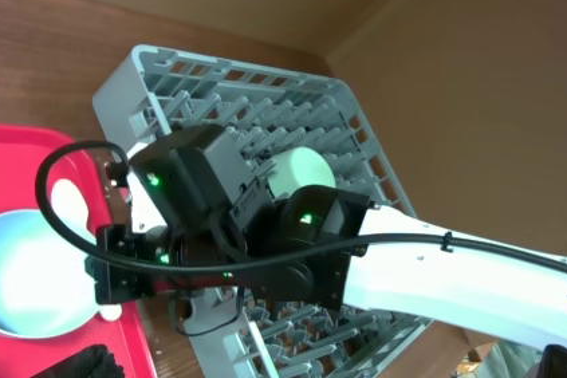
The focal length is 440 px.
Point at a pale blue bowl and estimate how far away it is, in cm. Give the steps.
Location: (23, 279)
Opposite edges: (2, 213), (42, 338)
Span in pixels = √((42 − 2)² + (338 − 213)²) = 131 px
Actual span ≈ 11.7 cm
Depth = focal length × actual span ÷ span in pixels = 440 × 11.7 ÷ 131 = 39.3 cm
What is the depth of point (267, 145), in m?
0.701
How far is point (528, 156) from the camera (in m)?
0.874
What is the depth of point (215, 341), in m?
0.481
